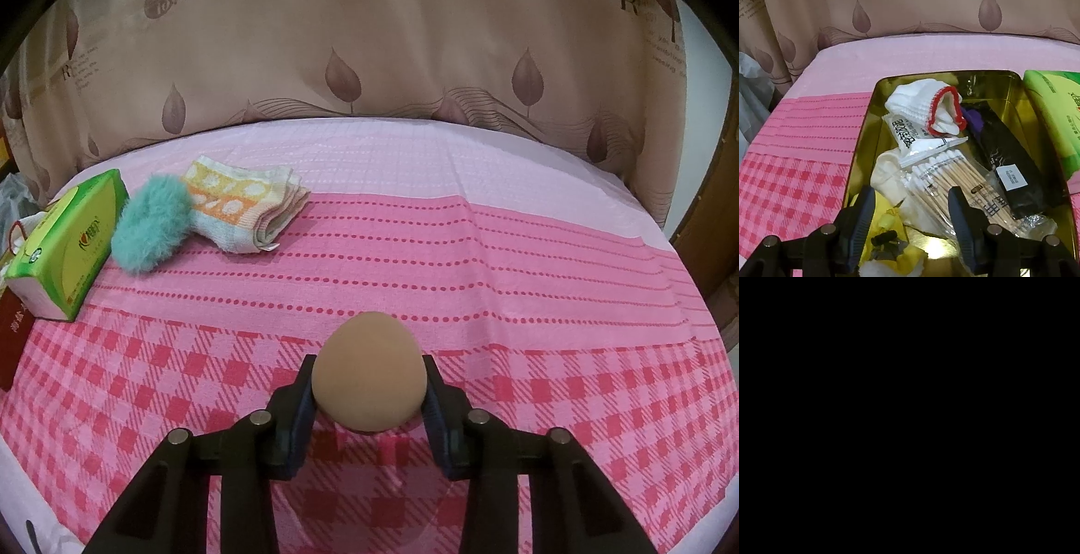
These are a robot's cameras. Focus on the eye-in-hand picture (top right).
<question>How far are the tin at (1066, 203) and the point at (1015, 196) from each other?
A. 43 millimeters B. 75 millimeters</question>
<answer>A</answer>
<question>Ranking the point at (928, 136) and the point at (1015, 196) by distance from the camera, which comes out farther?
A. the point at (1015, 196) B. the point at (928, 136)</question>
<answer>B</answer>
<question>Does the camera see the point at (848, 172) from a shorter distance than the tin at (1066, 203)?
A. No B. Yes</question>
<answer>A</answer>
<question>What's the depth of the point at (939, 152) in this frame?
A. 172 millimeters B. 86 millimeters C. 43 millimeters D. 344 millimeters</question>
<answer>A</answer>
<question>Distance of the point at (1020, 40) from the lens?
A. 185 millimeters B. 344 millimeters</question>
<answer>B</answer>
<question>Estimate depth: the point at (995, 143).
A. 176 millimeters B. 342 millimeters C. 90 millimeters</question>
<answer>A</answer>
